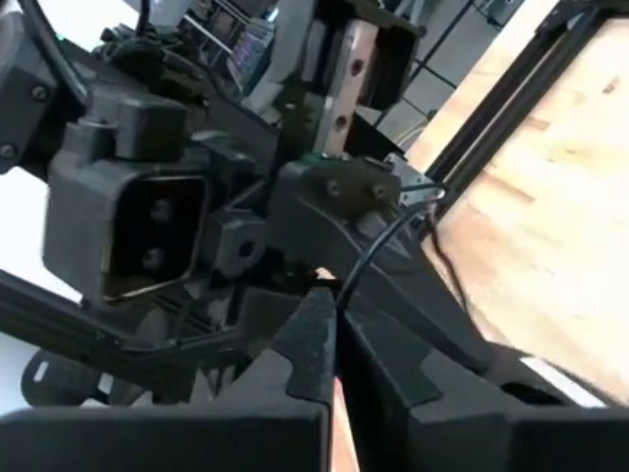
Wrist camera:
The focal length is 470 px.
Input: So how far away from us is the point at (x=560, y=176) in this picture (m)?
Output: The distance between the lens and the point at (x=560, y=176) is 0.515 m.
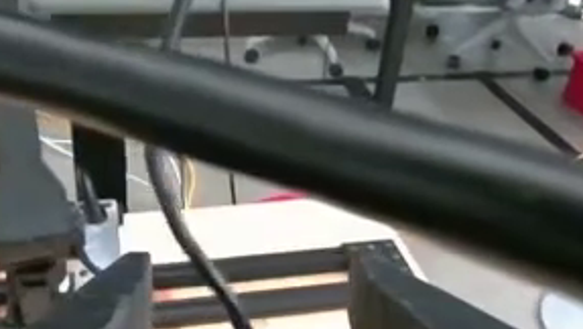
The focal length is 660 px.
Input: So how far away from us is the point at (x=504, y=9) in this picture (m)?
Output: The distance between the lens and the point at (x=504, y=9) is 3.243 m.
